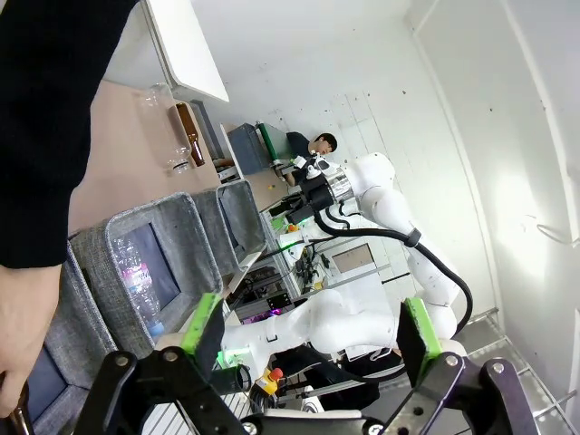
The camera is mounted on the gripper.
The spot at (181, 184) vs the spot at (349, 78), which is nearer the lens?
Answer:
spot at (181, 184)
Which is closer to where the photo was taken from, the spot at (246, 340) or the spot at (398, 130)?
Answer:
spot at (246, 340)
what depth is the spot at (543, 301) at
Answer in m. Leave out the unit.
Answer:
2.30
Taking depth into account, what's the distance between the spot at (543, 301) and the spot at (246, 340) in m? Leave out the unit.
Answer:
2.81
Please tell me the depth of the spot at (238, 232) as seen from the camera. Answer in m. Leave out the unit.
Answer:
1.04
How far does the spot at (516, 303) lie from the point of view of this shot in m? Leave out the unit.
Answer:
2.86
